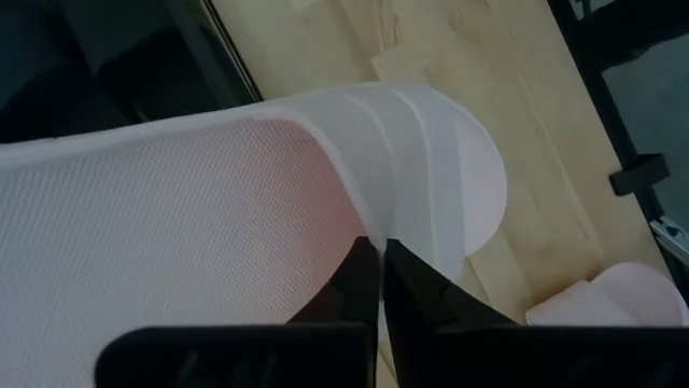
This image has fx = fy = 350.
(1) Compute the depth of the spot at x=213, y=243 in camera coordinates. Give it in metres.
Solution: 0.142 metres
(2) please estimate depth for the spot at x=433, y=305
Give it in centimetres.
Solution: 6.5 centimetres
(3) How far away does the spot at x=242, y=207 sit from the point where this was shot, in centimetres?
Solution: 13.9 centimetres
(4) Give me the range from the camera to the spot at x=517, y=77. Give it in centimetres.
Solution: 37.5 centimetres
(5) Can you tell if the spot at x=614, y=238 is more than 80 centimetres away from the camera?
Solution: No
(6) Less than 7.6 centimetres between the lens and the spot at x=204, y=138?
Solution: No
